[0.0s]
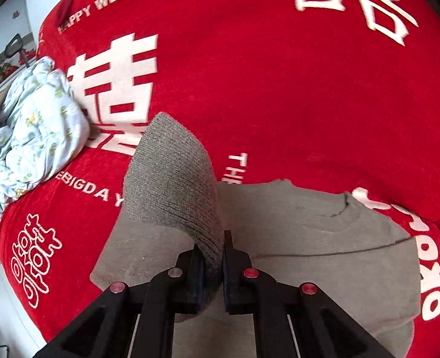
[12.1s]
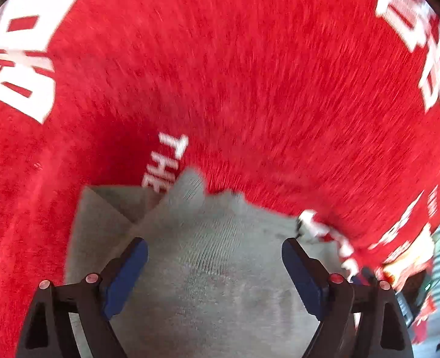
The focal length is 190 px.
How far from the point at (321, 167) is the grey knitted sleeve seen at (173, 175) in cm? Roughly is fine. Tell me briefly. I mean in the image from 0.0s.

~27 cm

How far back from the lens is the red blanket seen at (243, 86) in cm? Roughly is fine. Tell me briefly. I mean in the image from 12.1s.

About 13 cm from the camera.

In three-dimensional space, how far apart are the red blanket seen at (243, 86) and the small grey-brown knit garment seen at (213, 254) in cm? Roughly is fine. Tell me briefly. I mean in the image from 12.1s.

About 15 cm.

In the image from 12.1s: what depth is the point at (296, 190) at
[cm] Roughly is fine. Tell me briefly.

Roughly 22 cm from the viewpoint.

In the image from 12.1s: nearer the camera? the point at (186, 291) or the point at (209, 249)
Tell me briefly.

The point at (186, 291) is closest.

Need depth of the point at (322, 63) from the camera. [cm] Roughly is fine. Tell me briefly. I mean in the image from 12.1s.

11 cm from the camera.

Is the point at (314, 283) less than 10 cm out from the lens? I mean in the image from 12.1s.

yes

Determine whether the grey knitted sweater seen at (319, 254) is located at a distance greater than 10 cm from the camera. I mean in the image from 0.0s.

yes

